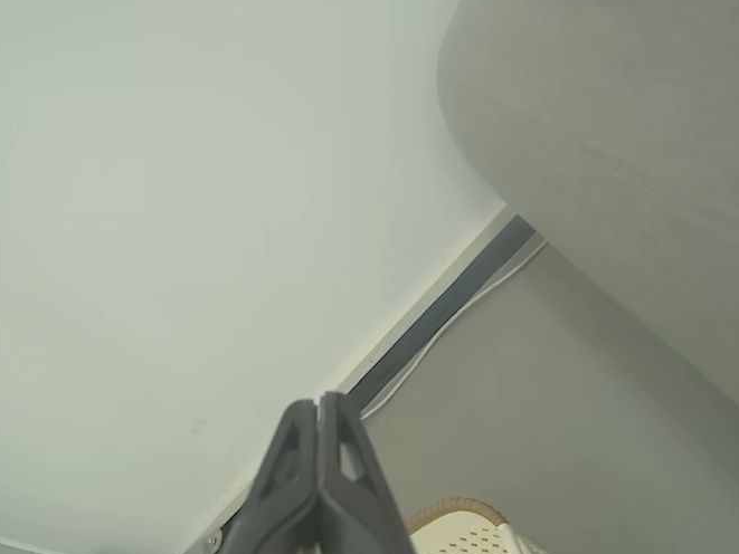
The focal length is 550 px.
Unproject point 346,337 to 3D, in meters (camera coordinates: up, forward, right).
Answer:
(-0.092, 0.834, -0.037)

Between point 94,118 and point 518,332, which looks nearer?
point 94,118

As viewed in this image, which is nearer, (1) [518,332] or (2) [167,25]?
(2) [167,25]

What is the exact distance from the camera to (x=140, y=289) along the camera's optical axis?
711 millimetres

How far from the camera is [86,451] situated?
799 mm

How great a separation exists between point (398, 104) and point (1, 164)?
46.3 centimetres

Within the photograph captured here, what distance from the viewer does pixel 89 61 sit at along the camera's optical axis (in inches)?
23.07

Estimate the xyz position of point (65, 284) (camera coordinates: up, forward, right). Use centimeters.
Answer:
(-0.7, 67.9, -39.3)

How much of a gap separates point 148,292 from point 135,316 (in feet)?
0.138

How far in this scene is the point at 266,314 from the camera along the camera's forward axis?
779 millimetres

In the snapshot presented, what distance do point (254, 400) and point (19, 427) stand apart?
13.95 inches

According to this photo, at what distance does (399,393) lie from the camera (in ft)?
2.843

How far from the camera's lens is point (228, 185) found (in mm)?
685

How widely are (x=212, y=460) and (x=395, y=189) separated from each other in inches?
20.88

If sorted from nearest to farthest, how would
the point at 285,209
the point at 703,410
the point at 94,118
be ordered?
the point at 703,410 → the point at 94,118 → the point at 285,209

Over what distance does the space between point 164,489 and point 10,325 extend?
380 millimetres

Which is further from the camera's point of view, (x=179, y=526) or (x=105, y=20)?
(x=179, y=526)

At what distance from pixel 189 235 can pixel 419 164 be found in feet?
1.011

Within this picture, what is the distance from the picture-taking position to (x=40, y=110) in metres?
0.591

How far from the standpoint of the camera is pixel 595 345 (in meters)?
0.652

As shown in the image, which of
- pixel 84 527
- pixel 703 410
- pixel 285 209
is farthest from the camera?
pixel 84 527

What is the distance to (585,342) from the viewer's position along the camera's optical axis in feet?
2.181

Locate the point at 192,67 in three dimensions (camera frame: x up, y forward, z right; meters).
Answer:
(0.226, 0.618, -0.194)
